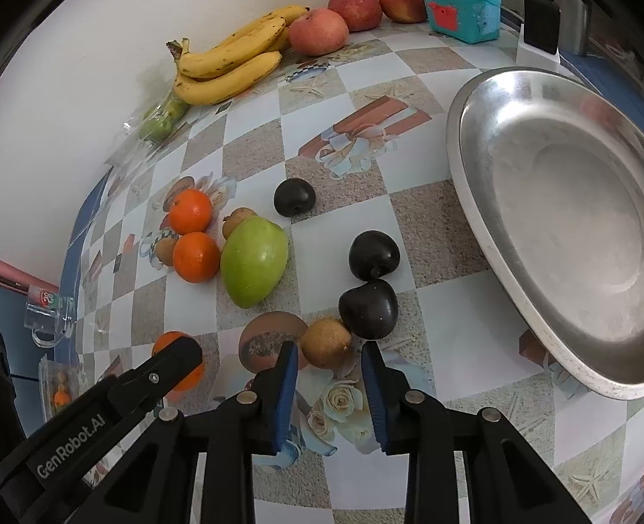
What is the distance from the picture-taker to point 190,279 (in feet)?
0.544

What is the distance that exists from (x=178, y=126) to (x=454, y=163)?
39.6 centimetres

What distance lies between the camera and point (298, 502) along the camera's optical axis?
10.6cm

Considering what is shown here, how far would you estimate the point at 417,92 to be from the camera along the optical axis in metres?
0.172

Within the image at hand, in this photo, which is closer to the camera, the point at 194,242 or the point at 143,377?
the point at 143,377

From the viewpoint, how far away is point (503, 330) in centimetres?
10.5

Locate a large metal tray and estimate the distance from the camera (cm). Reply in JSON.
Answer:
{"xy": [459, 169], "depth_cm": 10.7}

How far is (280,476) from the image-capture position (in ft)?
0.380

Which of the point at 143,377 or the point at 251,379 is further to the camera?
the point at 251,379

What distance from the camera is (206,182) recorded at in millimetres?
227

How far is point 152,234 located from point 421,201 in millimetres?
263

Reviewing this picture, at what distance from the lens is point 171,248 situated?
0.192 m

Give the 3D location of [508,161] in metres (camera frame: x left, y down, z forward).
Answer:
(-0.121, -0.069, 0.128)

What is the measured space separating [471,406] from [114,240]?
0.429 meters

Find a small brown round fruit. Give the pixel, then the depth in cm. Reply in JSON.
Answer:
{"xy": [326, 341], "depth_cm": 11.6}

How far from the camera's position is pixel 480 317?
112 mm

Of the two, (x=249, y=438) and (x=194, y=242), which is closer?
(x=249, y=438)

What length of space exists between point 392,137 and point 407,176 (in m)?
0.038

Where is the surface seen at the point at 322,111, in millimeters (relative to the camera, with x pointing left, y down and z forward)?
(0, -133, 200)

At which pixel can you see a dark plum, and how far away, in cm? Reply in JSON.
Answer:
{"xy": [369, 309], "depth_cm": 11.4}

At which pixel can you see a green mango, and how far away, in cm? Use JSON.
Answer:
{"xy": [254, 262], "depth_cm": 13.5}
